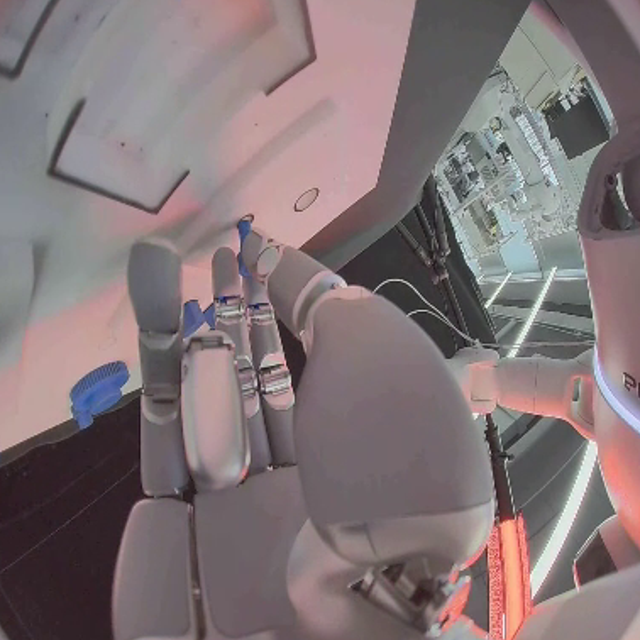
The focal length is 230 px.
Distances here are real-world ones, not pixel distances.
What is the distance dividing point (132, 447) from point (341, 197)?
33.99 inches

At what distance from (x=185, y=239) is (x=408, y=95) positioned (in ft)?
0.53

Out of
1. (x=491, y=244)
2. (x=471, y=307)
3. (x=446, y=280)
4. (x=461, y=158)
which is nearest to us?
(x=446, y=280)

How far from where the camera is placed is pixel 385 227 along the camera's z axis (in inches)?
21.26

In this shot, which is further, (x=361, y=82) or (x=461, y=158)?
(x=461, y=158)

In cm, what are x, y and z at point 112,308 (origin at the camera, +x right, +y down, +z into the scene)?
(-12.4, -0.6, 10.2)

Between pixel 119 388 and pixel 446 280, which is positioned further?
pixel 446 280

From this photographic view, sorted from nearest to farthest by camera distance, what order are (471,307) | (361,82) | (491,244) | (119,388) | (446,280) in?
1. (361,82)
2. (119,388)
3. (446,280)
4. (471,307)
5. (491,244)

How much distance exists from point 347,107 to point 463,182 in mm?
4046

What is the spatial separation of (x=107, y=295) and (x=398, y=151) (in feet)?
0.82

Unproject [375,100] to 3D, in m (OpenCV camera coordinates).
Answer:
(0.033, -0.104, 0.110)

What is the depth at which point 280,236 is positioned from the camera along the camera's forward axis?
0.19m

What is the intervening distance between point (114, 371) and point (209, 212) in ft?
0.50

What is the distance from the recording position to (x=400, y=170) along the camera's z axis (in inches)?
9.69

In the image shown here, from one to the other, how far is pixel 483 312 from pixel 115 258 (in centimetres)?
182.3

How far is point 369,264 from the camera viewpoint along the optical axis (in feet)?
2.17

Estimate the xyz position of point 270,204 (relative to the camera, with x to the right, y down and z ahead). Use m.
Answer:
(-0.031, -0.059, 0.135)

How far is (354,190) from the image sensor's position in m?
0.21

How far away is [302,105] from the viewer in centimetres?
8.5

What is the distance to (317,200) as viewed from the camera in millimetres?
176

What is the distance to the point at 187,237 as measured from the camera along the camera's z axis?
108mm

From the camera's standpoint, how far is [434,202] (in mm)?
585
